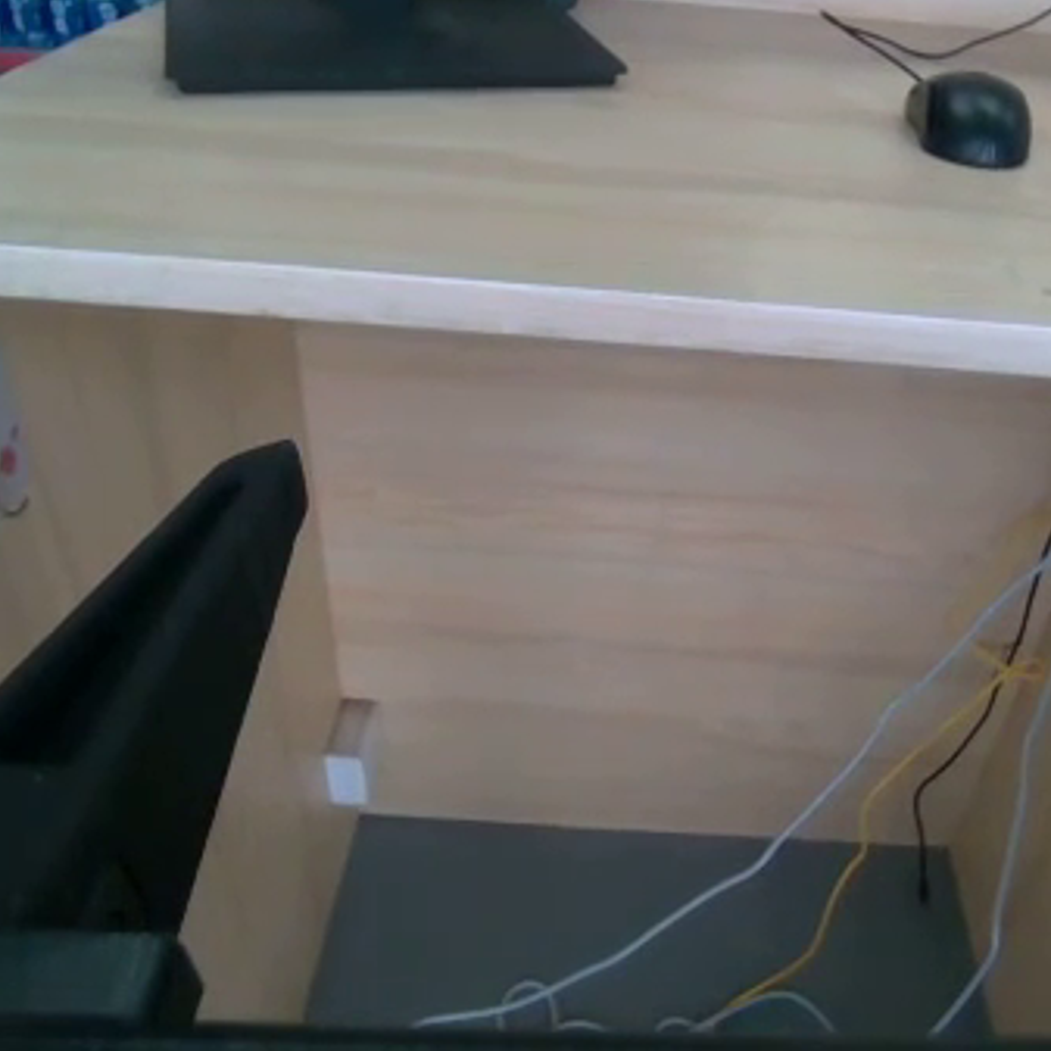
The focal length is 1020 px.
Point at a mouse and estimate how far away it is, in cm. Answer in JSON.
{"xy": [962, 107], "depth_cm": 46.2}
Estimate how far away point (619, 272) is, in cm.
33.3
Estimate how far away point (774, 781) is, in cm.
116.1
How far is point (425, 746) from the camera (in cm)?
115.1
